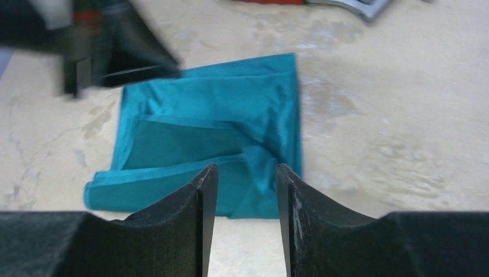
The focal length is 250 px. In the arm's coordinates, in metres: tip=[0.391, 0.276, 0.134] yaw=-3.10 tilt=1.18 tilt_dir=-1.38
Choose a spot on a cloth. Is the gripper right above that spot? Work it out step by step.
Cloth: at (216, 116)
Spot straight below the gripper: (287, 185)
Offset right in the image ≈ -0.081 m
Offset up in the image ≈ 0.083 m
Image right, in the arm's axes = (cos(yaw), sin(yaw)) = (cos(-3.10), sin(-3.10)) = (-0.999, -0.042)
Image up, in the arm's axes = (-sin(yaw), cos(yaw)) = (0.042, -0.999)
Move = offset right × image right + offset up × image up = -0.081 × (-0.999, -0.042) + 0.083 × (0.042, -0.999) = (0.084, -0.080) m
Goal = tip + move = (0.391, 0.276) + (0.084, -0.080) = (0.475, 0.196) m
Distance to move = √(0.084² + (-0.080)²) = 0.116 m
Lined up (within 0.02 m)? 0.116 ≥ 0.02, so no
